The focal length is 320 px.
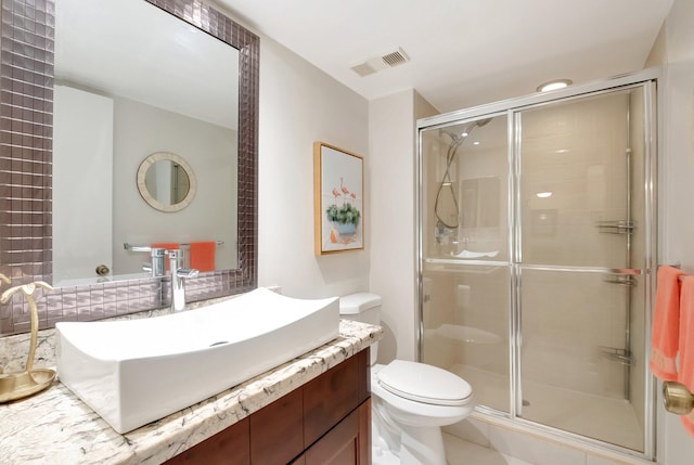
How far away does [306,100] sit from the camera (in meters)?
1.80

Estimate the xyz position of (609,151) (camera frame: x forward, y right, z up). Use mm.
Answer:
(1896, 1576, 487)

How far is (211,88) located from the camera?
1.35 m

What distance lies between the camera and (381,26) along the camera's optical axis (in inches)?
59.8

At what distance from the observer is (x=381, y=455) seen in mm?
1826

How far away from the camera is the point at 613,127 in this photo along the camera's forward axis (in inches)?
71.9

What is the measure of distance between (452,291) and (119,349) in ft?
7.04

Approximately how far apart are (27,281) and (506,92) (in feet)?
8.89

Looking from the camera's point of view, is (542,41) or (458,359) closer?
(542,41)

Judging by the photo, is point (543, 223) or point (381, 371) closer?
point (381, 371)

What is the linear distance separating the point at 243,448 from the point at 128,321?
55 cm

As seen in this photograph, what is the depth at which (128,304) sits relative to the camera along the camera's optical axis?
106cm

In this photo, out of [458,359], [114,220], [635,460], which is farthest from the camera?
[458,359]

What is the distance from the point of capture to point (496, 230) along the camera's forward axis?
2.16 m

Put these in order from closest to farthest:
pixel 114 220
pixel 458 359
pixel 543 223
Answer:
pixel 114 220
pixel 543 223
pixel 458 359

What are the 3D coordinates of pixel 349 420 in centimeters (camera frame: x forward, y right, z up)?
(103, 1, -61)

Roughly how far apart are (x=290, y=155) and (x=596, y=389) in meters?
2.41

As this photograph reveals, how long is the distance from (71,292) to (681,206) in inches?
87.7

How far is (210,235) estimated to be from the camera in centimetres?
134

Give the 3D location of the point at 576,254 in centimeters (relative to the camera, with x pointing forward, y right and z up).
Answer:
(199, 144, -14)

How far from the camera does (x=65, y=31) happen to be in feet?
3.14

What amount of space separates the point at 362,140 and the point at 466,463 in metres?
2.11

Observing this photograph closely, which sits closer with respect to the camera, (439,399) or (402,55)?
(439,399)
